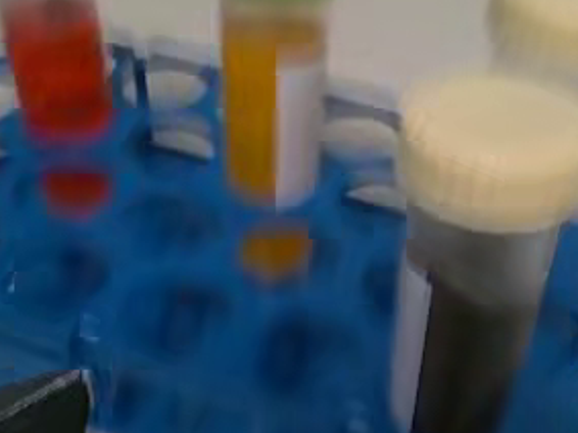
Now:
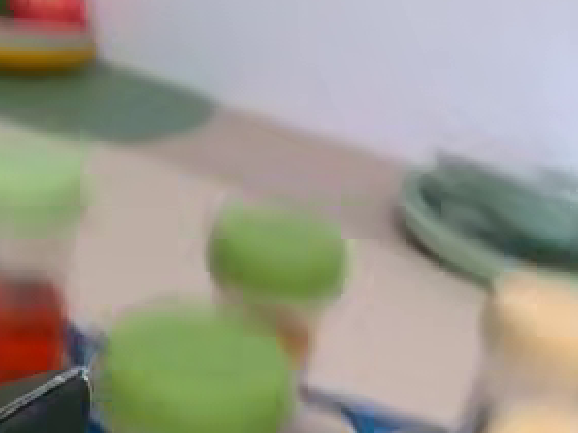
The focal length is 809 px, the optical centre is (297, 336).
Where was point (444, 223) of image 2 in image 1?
out of view
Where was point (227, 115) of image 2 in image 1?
out of view
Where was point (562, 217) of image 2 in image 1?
out of view
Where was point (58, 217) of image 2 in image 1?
out of view
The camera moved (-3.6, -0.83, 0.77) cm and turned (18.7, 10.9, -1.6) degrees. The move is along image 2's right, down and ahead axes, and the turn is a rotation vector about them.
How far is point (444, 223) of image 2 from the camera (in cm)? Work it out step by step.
Same point in image 1: out of view, so can't triangulate
Estimated depth ≈ 53.8 cm
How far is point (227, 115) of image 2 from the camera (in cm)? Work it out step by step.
Same point in image 1: out of view, so can't triangulate
Estimated depth ≈ 74.1 cm
